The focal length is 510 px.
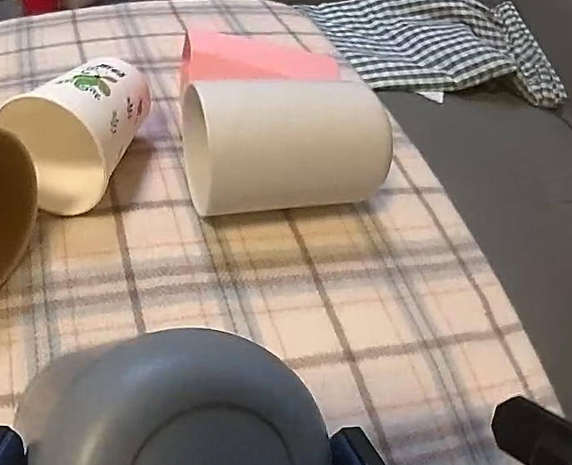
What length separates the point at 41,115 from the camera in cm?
22.3

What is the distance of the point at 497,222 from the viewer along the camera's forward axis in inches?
25.80

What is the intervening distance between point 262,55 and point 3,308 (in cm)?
20.5

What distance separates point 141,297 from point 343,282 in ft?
0.343

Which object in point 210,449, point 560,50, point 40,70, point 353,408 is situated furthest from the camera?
point 560,50

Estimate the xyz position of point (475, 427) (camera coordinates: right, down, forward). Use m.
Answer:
(0.097, 0.090, 0.227)

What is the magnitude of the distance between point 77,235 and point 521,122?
0.838 m

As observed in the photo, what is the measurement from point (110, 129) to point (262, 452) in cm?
19.5

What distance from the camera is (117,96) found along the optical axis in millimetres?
259

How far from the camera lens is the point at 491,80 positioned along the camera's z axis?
34.71 inches

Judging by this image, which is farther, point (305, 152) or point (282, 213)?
point (282, 213)

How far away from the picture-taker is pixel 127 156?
30.4cm

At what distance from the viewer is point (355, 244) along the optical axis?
288 millimetres

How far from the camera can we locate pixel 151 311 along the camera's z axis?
0.234 metres

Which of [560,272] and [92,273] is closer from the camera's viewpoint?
[92,273]

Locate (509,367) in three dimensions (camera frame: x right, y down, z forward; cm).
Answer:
(12.4, 6.7, 25.4)

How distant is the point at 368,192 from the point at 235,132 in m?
0.088

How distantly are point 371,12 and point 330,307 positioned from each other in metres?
0.837

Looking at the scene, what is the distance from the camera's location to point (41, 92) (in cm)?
22.2

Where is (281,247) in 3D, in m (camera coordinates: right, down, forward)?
(-0.002, 0.008, 0.277)

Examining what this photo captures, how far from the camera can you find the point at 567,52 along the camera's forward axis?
887 millimetres

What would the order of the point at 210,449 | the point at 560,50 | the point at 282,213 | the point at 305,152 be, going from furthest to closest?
the point at 560,50 > the point at 282,213 > the point at 305,152 > the point at 210,449

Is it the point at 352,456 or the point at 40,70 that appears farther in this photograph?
the point at 40,70
